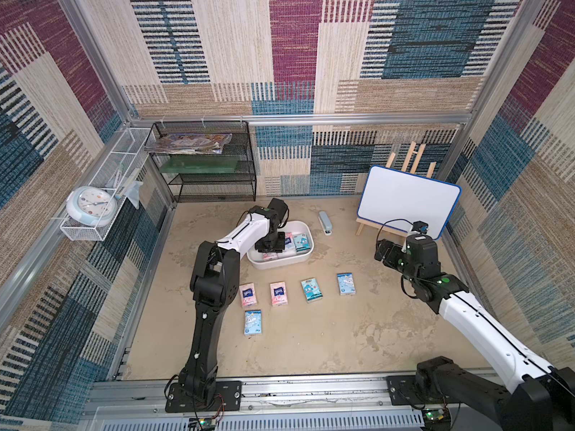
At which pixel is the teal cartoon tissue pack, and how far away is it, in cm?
(312, 291), 91.6 cm
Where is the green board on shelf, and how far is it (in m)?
(175, 163), 1.005 m
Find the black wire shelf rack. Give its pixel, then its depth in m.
(240, 186), 1.214 m
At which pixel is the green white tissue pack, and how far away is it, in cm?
(301, 241), 104.2 cm
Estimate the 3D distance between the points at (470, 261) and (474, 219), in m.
0.158
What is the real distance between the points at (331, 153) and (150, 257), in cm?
83.8
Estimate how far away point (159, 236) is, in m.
1.167
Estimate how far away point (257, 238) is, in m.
0.715
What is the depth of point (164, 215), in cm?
123.1
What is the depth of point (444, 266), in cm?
100.6
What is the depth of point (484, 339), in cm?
47.4
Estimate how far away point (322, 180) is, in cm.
120.6
